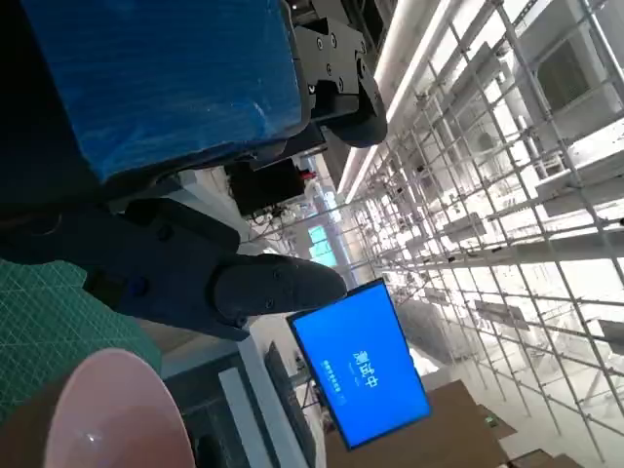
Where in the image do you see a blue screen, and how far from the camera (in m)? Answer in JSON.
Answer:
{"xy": [360, 362], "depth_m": 1.346}

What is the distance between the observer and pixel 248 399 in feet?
3.57

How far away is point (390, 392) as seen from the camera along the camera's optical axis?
1.37m

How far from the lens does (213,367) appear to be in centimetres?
110.5

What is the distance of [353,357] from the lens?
134.1 centimetres

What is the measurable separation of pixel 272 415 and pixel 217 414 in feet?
0.52

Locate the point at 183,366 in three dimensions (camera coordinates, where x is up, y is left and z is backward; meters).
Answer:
(-0.376, 0.369, -1.106)

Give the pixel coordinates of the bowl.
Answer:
(106, 419)

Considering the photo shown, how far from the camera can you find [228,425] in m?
1.10

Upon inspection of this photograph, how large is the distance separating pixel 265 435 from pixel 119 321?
75.5cm

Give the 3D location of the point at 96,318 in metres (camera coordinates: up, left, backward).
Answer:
(-0.099, 0.259, -0.457)

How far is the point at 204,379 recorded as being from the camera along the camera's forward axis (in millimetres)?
1102

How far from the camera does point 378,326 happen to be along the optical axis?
4.428 feet

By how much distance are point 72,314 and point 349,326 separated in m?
1.02

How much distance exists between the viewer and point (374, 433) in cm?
137.6

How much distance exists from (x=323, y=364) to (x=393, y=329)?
0.910 ft
